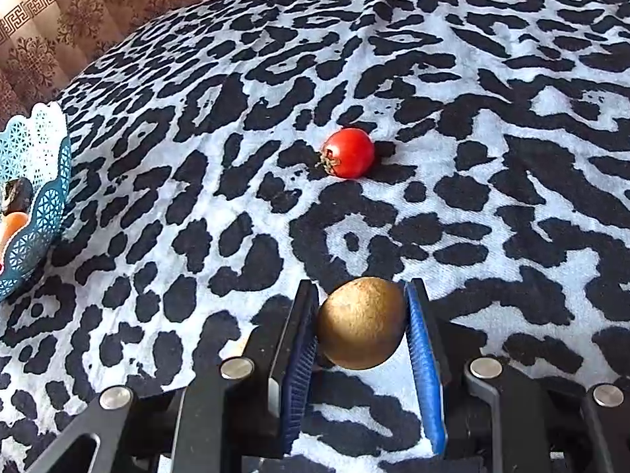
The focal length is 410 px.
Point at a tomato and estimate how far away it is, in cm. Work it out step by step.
Position in the image: (348, 152)
Endpoints: (320, 152), (374, 152)
Size in pixels = 374 - 320 = 54 px
Real size ~ 2.8 cm
Depth = focal length * real size / size in pixels = 410 * 2.8 / 54 = 21.3 cm
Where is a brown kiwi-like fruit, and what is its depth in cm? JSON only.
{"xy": [362, 316], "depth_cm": 10.5}
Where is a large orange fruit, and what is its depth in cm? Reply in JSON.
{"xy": [14, 220], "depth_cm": 20.6}
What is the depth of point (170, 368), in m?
0.165
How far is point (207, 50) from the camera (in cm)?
38.2
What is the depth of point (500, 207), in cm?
18.0
